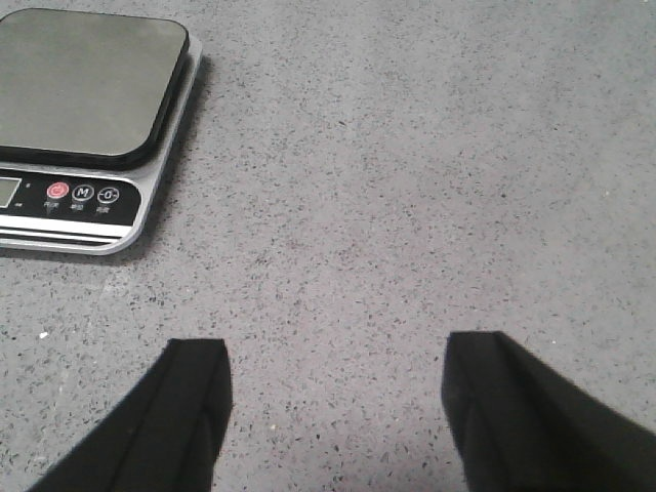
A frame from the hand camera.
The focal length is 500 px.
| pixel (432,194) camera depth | 0.34 meters |
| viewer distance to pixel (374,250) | 0.31 meters |
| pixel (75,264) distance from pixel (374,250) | 0.17 meters |
